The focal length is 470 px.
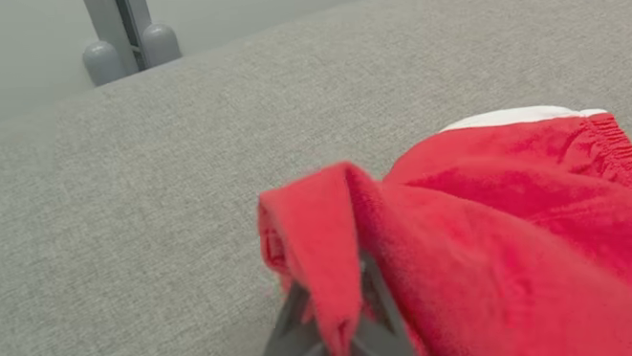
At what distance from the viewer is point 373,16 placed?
1.190ft

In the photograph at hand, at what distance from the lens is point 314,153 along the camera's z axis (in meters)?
0.245

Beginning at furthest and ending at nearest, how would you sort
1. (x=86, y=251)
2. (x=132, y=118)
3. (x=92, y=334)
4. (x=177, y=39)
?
(x=177, y=39), (x=132, y=118), (x=86, y=251), (x=92, y=334)

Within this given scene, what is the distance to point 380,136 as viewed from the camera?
0.253 metres

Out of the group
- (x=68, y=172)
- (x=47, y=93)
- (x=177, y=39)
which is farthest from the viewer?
(x=177, y=39)

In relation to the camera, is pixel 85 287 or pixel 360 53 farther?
pixel 360 53

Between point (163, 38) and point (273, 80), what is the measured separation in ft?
1.163

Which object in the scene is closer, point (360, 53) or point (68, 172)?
point (68, 172)

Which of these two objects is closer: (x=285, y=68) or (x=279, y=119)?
(x=279, y=119)

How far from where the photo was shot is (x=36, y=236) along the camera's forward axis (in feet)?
0.714

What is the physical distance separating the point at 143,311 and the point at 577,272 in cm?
15.8

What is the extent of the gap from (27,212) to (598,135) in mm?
273

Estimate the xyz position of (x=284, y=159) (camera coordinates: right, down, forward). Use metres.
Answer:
(-0.016, -0.009, 0.243)

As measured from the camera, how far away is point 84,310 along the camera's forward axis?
0.620 feet

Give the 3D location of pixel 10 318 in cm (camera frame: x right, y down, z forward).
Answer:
(-12.2, 5.6, 18.9)

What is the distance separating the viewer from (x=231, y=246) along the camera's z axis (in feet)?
0.677

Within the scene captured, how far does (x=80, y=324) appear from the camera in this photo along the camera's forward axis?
18.5cm

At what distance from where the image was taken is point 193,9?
601 millimetres

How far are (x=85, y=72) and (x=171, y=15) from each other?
11.9 centimetres

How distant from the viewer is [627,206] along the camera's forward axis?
165 mm

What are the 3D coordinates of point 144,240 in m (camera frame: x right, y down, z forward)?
(-0.076, 0.028, 0.211)

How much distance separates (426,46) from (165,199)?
0.197m

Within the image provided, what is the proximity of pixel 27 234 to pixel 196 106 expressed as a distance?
0.369ft
